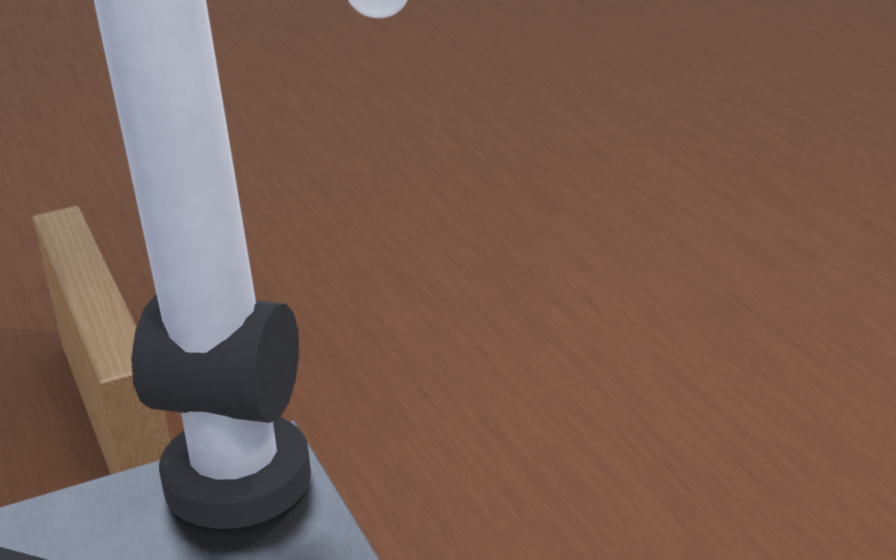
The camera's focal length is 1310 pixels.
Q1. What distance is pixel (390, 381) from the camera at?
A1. about 7.8 feet

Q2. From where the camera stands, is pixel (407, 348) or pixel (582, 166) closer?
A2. pixel (407, 348)

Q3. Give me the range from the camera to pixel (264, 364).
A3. about 3.5 feet

